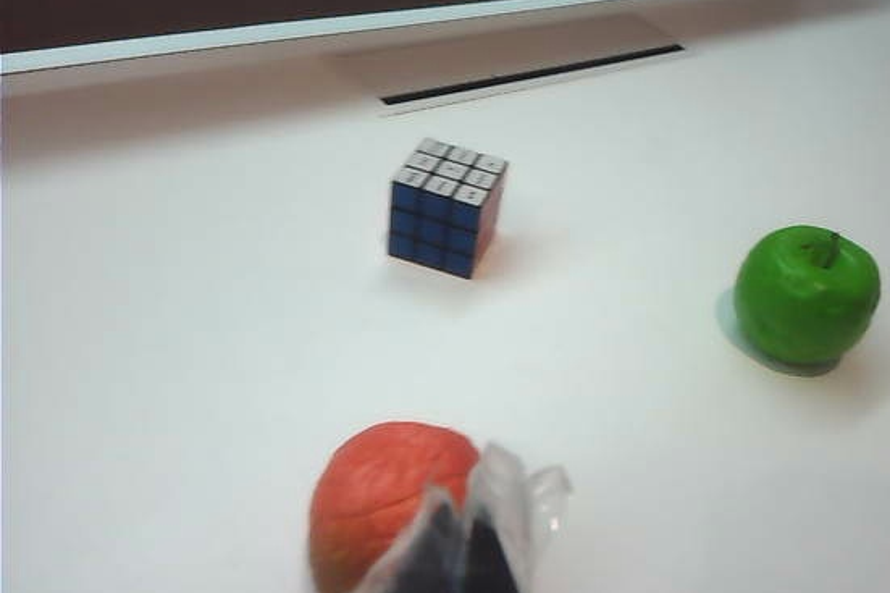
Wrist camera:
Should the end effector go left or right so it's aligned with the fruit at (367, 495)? Left.
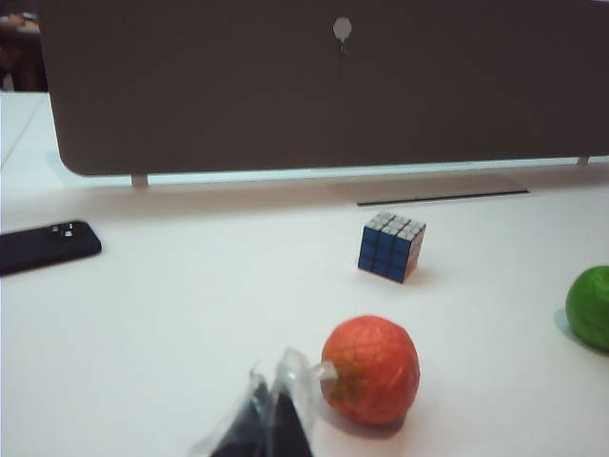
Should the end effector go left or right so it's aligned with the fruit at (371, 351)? Right.
